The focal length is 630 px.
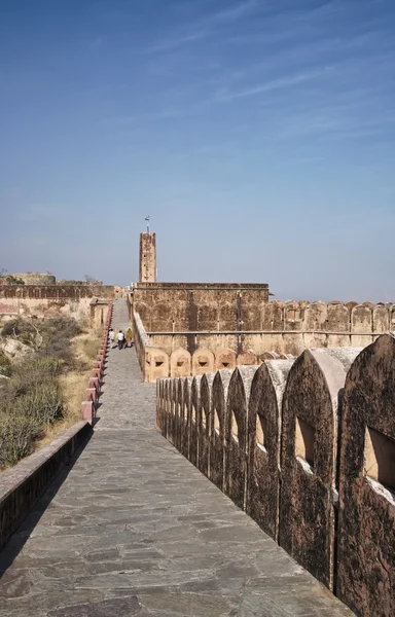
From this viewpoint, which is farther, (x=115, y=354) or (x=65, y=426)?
(x=115, y=354)

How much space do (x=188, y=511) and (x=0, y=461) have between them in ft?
26.7

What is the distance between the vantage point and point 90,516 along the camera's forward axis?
4918 millimetres

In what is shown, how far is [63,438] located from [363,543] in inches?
245

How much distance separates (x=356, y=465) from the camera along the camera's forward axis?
2734mm

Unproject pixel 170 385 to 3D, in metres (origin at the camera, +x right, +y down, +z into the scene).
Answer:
(-0.47, 1.32, 10.88)

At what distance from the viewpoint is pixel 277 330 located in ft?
102

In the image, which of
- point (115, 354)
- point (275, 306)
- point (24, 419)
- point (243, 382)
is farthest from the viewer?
point (275, 306)

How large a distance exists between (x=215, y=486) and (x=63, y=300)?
38728 millimetres

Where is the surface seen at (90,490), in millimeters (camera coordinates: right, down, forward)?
(-1036, 1750, 6102)

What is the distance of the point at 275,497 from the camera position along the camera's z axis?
3.87m

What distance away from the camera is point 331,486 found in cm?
300

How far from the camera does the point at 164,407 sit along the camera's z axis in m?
11.9

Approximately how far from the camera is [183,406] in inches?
343

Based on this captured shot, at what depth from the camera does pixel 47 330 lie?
3822 cm

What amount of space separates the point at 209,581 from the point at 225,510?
4.98 ft

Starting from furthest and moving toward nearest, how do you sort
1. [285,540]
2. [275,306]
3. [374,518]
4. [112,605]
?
[275,306]
[285,540]
[112,605]
[374,518]

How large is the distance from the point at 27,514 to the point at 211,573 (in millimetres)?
2121

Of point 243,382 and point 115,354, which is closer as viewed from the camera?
point 243,382

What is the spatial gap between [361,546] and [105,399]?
14.7 meters

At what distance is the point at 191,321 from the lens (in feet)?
101

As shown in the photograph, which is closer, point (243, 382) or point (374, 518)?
point (374, 518)

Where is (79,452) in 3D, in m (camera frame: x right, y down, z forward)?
(-1.73, 2.12, 9.30)
